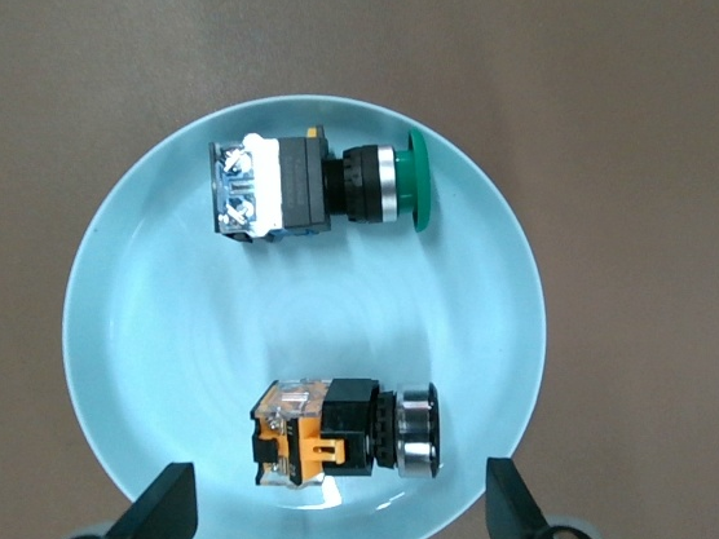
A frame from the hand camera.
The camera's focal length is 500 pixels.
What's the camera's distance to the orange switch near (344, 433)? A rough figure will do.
17cm

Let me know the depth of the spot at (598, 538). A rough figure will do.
21cm

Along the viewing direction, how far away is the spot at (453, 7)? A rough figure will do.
21cm

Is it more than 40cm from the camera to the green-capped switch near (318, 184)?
no

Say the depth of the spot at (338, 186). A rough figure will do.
18cm

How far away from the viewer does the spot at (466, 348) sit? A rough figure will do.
21cm

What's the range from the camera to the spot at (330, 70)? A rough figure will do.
21cm

